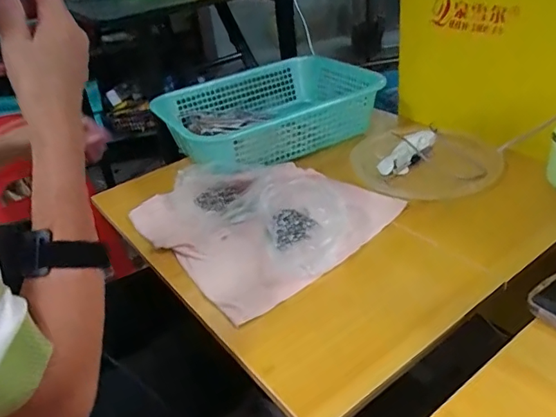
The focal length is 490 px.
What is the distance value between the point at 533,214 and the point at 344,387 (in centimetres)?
41.0

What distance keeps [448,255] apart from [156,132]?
1.621m

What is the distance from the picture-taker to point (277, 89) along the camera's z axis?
1091 mm

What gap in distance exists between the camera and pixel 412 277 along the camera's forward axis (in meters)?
0.601

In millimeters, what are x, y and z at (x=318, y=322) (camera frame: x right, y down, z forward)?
(44, 125, 541)

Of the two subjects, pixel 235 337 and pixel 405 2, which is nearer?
pixel 235 337

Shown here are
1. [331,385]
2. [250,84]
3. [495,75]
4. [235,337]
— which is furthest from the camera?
[250,84]

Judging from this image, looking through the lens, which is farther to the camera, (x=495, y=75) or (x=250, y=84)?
(x=250, y=84)

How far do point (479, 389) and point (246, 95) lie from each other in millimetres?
796

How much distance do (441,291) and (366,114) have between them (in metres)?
0.434

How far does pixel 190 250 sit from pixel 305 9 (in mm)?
1678

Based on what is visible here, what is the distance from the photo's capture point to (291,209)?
731 millimetres

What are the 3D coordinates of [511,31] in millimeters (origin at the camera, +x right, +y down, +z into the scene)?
(397, -300, 836)

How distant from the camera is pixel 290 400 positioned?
47.8cm

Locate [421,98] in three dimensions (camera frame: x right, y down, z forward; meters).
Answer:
(0.276, -0.212, 0.943)

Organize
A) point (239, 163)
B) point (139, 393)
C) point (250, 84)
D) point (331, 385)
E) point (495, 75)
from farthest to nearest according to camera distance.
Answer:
1. point (250, 84)
2. point (495, 75)
3. point (239, 163)
4. point (139, 393)
5. point (331, 385)

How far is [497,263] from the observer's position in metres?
0.617

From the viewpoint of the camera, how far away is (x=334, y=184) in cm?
73.0

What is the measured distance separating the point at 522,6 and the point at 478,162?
279 millimetres

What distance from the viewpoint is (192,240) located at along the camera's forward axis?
717 millimetres

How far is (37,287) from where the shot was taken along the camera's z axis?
377 millimetres

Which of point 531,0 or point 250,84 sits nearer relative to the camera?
point 531,0

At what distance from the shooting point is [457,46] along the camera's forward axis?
2.862 feet
